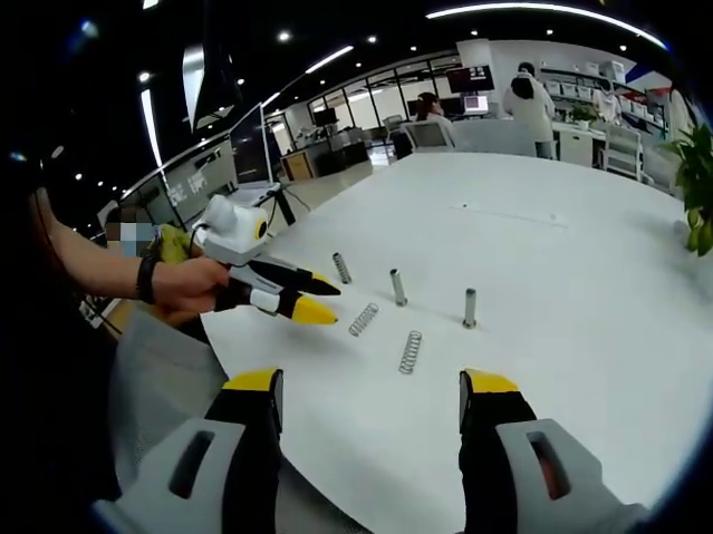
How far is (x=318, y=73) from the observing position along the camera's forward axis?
14.068 ft

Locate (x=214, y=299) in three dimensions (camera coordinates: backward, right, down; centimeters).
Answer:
(-26.2, -18.2, 4.0)

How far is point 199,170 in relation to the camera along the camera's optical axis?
180.60 inches

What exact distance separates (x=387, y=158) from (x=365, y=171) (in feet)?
2.51

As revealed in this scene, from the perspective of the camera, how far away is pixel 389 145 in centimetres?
492.8

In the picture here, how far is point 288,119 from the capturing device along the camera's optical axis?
5.09m

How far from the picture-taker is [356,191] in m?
0.83

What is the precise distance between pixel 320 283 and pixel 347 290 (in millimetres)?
84

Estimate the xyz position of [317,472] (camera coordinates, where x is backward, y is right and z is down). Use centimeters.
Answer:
(-17.0, -4.3, 20.8)

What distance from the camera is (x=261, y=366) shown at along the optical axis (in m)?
0.31

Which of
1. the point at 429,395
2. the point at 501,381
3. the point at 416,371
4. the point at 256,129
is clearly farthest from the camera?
the point at 256,129

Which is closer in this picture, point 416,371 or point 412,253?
point 416,371

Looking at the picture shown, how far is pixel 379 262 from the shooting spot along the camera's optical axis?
0.43m

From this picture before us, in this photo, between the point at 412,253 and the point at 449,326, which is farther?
the point at 412,253

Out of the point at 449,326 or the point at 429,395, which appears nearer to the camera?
the point at 429,395

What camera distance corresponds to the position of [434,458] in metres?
0.16

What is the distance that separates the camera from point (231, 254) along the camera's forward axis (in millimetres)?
240

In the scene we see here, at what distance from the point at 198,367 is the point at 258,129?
0.57 m

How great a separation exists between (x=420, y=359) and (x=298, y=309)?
14.8 cm

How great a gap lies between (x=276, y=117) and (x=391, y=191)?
5973 mm

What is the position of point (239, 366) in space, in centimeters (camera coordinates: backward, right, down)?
(-31.8, -18.7, 15.5)

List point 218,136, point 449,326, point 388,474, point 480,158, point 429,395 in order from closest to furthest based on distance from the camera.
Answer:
point 388,474 < point 429,395 < point 449,326 < point 480,158 < point 218,136

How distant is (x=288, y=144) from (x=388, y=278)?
237.94 inches
